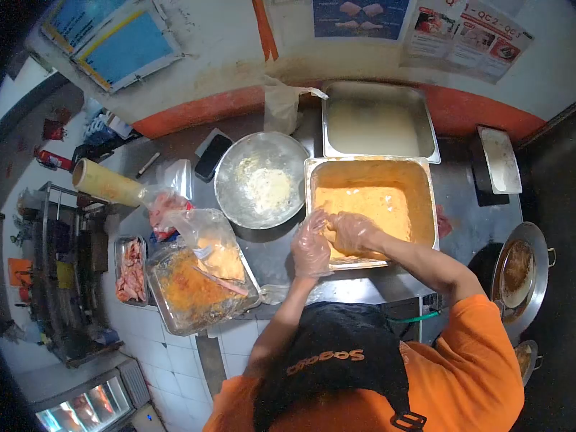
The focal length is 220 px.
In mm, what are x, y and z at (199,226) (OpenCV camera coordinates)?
(-228, 25, 533)

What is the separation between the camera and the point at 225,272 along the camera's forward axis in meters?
0.612

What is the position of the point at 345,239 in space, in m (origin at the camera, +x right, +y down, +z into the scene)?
(0.137, 0.056, 0.512)

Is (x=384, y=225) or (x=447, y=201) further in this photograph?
(x=447, y=201)

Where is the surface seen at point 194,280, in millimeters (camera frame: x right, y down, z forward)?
(-315, 210, 664)

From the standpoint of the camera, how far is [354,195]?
25.37 inches

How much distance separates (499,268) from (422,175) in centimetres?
54.5

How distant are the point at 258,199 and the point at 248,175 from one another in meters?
0.083

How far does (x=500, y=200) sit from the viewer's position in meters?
0.696

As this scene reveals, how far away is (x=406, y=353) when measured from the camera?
233mm

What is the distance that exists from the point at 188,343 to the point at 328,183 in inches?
64.53

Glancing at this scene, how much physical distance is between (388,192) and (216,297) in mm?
639

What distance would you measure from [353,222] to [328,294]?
0.234 meters

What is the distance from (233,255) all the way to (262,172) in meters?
0.269

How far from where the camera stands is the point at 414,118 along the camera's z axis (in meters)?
0.570

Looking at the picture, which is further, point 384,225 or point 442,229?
point 442,229

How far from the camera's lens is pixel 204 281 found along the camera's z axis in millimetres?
660

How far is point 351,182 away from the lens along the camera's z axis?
0.653 m

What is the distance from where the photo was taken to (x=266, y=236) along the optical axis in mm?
652

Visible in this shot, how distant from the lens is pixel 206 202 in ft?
2.321
